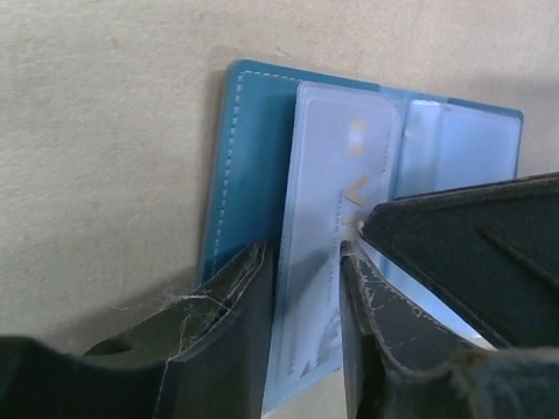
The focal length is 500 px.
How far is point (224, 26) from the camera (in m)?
0.139
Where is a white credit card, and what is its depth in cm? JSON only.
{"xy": [349, 120], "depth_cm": 16.3}
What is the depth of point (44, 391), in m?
0.035
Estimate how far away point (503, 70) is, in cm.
22.9
